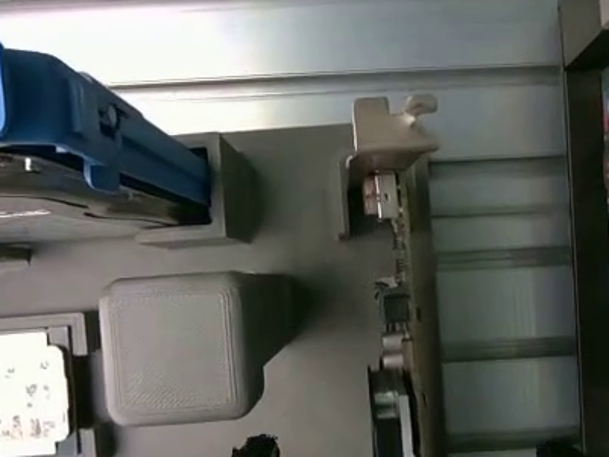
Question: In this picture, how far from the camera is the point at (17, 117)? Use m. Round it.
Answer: 0.10 metres

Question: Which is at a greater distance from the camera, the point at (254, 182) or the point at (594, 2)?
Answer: the point at (254, 182)

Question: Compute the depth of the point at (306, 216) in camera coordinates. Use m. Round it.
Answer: 0.26 metres

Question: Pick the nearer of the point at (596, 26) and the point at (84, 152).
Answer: the point at (84, 152)

